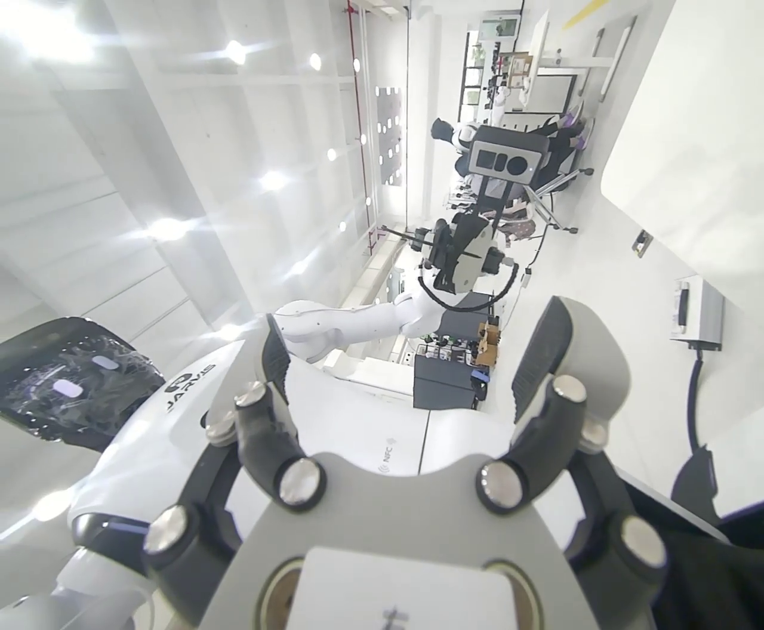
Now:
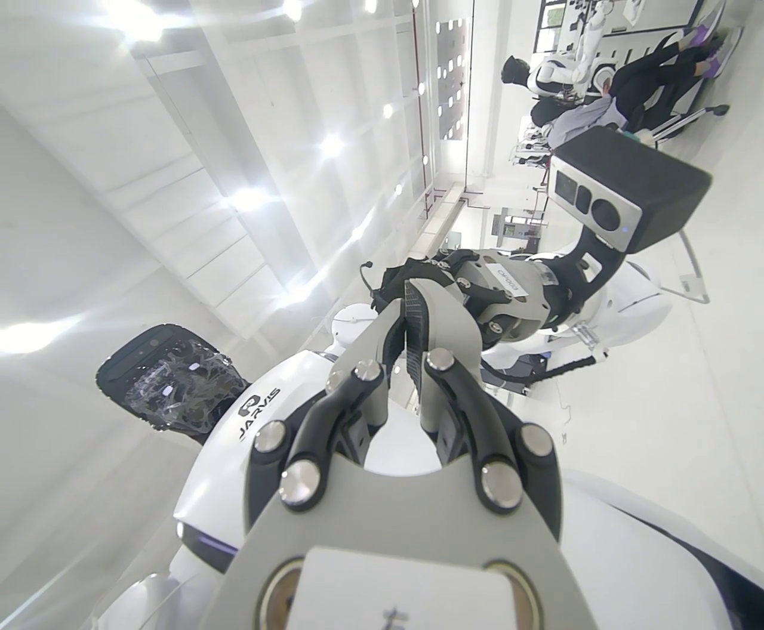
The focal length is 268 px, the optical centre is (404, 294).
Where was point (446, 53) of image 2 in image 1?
[385, 113]
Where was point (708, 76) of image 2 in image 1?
[578, 148]
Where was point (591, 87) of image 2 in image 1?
hidden
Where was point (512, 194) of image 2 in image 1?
hidden
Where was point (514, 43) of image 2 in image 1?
[442, 111]
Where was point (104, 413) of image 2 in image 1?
out of view
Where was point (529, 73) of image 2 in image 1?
[453, 132]
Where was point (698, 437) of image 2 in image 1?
hidden
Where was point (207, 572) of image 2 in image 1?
[116, 568]
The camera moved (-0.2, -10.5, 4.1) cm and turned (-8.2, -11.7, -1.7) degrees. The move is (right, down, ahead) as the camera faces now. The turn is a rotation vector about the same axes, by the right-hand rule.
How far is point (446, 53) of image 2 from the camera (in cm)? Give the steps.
In image 1: (385, 113)
Lens distortion: small
Corrected for the turn = (385, 113) rotated by (8.2, 11.7, 1.7) degrees = (448, 49)
Parallax in y = 49 - 53 = -4 px, too small to triangulate
Depth by eye: about 537.8 cm
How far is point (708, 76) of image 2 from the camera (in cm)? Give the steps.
In image 1: (578, 148)
Lens distortion: small
Corrected for the turn = (578, 148) rotated by (8.2, 11.7, 1.7) degrees = (703, 65)
Parallax in y = 65 - 76 = -11 px
Pixels from centre = 65 - 294 = -229 px
Depth = (focal length * move down - pixels from centre * move ahead) / parallax = (268 * (-10.5) - (-229) * 4.1) / (-11) = (-2814 - (-938.9)) / (-11) = -1875.1 / (-11) = 170.5 cm
